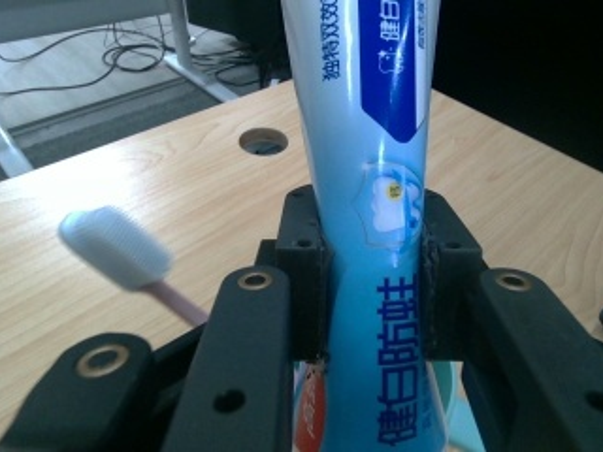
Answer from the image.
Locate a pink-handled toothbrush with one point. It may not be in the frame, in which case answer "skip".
(119, 249)
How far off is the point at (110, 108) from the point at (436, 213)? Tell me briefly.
Around 160.6 centimeters, point to point.
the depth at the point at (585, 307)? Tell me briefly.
Estimated at 29.0 centimeters.
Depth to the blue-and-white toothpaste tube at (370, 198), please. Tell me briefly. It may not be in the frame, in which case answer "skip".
Somewhere near 8.4 centimeters.
